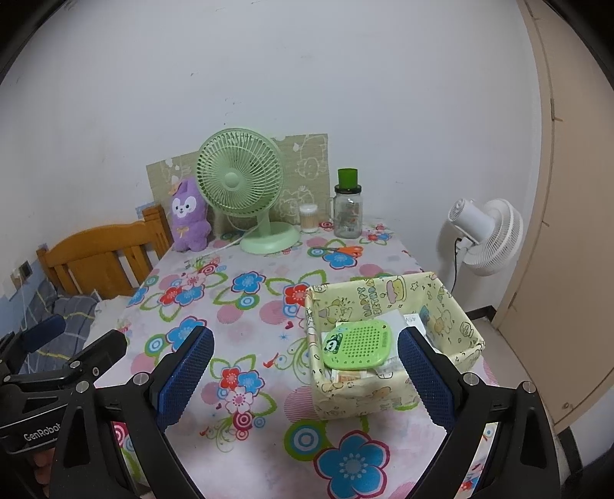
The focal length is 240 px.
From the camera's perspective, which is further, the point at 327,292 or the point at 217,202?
the point at 217,202

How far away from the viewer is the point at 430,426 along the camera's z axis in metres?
0.211

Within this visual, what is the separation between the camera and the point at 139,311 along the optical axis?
43.6 cm

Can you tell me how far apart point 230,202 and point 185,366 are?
1.568 ft

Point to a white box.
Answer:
[413,321]

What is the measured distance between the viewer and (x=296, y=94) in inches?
21.75

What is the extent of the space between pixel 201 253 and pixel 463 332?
2.149ft

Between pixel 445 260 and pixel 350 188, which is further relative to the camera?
pixel 445 260

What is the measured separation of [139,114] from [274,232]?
61.6cm

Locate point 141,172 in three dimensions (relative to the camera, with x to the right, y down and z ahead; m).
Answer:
(-0.554, -0.306, 0.612)

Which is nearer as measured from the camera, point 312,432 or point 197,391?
point 312,432

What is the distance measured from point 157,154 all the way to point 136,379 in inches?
30.65

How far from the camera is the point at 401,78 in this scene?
52.4cm

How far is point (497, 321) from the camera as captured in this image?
107.0 cm

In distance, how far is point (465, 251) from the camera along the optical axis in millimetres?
691

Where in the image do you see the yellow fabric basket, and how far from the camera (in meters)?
(368,296), 0.326 meters

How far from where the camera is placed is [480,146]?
0.636 metres

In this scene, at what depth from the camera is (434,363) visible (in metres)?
0.077

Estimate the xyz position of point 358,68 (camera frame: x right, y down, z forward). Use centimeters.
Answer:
(15.7, -57.4, 51.1)
